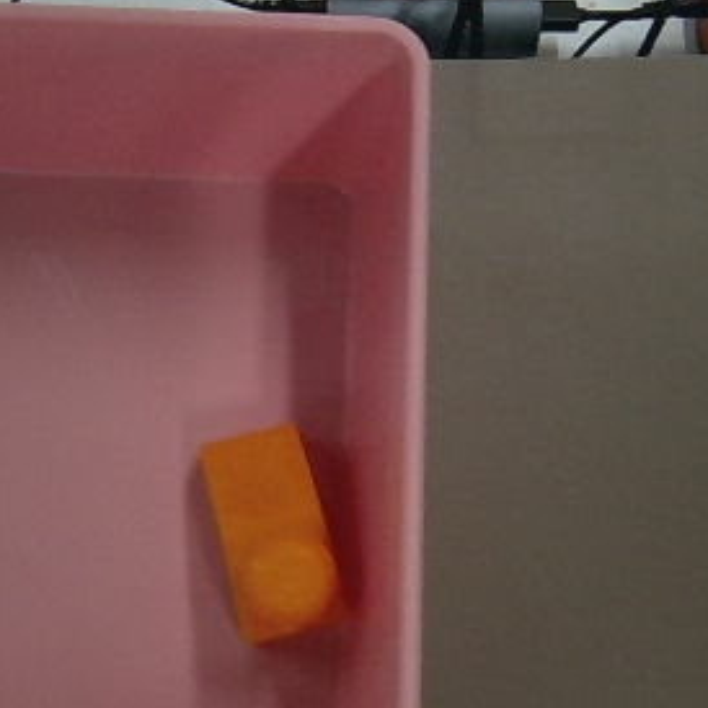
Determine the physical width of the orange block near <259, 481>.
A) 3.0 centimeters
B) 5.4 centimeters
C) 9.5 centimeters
A
